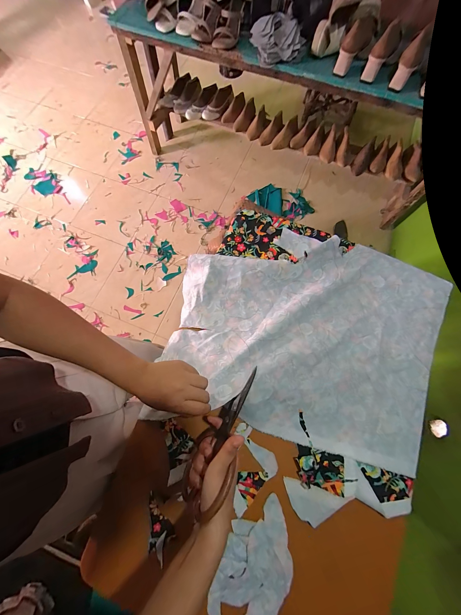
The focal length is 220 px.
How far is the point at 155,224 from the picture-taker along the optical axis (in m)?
1.328

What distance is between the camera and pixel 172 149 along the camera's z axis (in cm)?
149.4

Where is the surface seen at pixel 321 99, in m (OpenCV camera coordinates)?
(0.547, -1.249, 1.340)

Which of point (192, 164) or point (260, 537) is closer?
point (260, 537)

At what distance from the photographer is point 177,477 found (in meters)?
0.384

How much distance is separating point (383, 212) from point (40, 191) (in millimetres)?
2110

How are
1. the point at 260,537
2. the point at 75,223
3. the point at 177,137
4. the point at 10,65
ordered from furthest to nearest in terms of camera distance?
the point at 10,65, the point at 177,137, the point at 75,223, the point at 260,537

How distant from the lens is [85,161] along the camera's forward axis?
1468mm

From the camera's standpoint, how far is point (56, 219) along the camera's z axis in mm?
1317

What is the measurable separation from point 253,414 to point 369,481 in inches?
9.10

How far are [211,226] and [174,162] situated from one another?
0.533 m

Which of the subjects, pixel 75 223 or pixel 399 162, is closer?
pixel 399 162

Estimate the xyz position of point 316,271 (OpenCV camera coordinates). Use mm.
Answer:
(188, -79, 487)

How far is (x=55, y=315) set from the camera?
285mm

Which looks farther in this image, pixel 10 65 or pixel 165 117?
pixel 10 65

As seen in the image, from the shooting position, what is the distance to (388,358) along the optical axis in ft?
1.431

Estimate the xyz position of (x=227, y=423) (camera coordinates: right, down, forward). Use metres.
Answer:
(-0.004, 0.173, 0.332)

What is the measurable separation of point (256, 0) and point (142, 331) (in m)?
1.389

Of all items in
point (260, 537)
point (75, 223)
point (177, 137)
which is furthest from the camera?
point (177, 137)

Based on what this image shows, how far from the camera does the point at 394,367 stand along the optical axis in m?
0.431

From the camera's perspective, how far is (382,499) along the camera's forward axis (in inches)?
14.87

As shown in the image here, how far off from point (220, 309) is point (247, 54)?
1.052 meters

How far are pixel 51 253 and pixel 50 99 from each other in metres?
1.201
